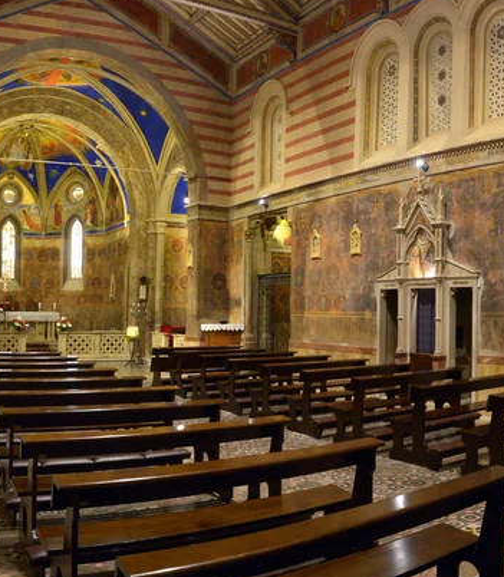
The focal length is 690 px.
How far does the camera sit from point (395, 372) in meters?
10.9

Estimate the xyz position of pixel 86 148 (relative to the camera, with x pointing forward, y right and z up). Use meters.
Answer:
(30.05, -7.21, 6.10)

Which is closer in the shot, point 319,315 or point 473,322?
point 473,322

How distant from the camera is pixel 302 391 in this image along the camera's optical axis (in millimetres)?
9946

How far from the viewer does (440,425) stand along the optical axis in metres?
8.10

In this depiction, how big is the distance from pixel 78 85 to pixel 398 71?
13158mm

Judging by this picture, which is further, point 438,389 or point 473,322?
point 473,322

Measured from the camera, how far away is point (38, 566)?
408 cm

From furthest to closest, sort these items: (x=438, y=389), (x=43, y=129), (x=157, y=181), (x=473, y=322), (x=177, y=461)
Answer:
(x=43, y=129)
(x=157, y=181)
(x=473, y=322)
(x=438, y=389)
(x=177, y=461)

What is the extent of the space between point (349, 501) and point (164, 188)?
21.3 m

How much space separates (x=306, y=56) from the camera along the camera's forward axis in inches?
664

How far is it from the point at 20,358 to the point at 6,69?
9938 mm

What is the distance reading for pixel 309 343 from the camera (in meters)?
16.3

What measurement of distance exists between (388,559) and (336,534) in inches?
20.4

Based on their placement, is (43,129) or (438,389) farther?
(43,129)

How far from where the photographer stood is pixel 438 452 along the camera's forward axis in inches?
290

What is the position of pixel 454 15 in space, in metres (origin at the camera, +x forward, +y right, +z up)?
(12.81, 3.63, 4.91)

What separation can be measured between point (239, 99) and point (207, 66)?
1.30 m

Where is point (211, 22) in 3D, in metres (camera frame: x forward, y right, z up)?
(18.96, -1.10, 7.20)

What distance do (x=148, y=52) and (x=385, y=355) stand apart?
1092cm

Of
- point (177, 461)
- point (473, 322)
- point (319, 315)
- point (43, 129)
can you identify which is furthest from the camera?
point (43, 129)

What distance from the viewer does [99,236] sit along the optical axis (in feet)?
103

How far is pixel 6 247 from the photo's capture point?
3240 centimetres
